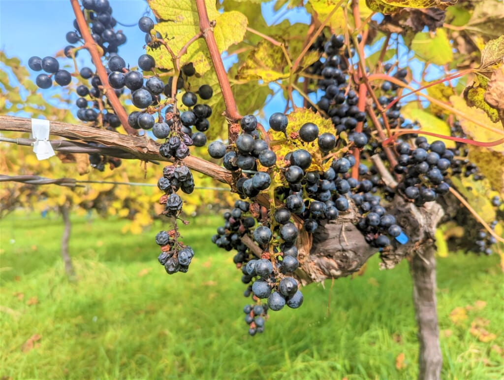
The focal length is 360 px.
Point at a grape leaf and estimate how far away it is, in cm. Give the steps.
Pixel: (297, 142)
Edges: (287, 115), (326, 169)
Size in the image = sqrt((326 - 287)^2 + (169 - 115)^2) = 67 px
Real size ≈ 5.1 cm
Distance = focal length * real size / size in the image = 360 * 5.1 / 67 = 27.4 cm
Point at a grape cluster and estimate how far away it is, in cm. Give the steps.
Pixel: (423, 169)
Edges: (423, 136), (423, 204)
Size in the image = 204 - 136 = 68 px
Real size ≈ 6.8 cm
Distance = focal length * real size / size in the image = 360 * 6.8 / 68 = 36.0 cm
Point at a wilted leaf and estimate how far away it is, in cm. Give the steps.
Pixel: (264, 63)
Edges: (236, 75), (285, 56)
Size in the image = sqrt((285 - 236)^2 + (75 - 56)^2) = 53 px
Real size ≈ 4.9 cm
Distance = focal length * real size / size in the image = 360 * 4.9 / 53 = 33.3 cm
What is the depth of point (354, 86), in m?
0.38
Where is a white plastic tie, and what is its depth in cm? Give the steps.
Pixel: (41, 139)
Edges: (38, 119), (45, 159)
Size in the image = sqrt((45 - 38)^2 + (159 - 119)^2) = 41 px
Real size ≈ 2.9 cm
Distance = focal length * real size / size in the image = 360 * 2.9 / 41 = 25.5 cm
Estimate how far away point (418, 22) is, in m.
0.38
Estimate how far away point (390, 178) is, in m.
0.42
